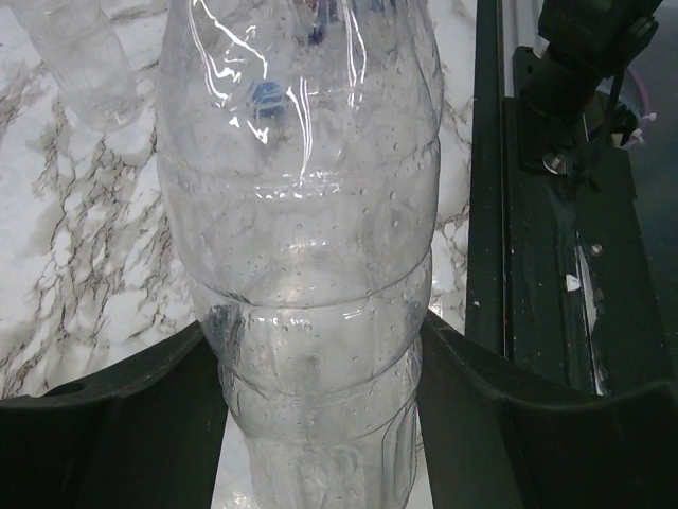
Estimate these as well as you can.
Give me the range from the camera to the point at (626, 39). Give it in centimeters. Roughly is fine.
approx. 34 centimeters
How far does the camera sit from the point at (286, 222)? Give it in centimeters. Roughly is fine.
approx. 8 centimeters
Range to the point at (265, 94)? Give it in centimeters. Roughly is fine.
approx. 8 centimeters
How much distance separates the camera from the point at (256, 305)? Give it in centimeters. Roughly is fine.
approx. 9 centimeters
What distance separates the point at (113, 179) from the camera? Give it in centimeters. Roughly is fine.
approx. 37 centimeters
Distance from camera to the point at (374, 248): does it exceed 4 centimeters?
yes
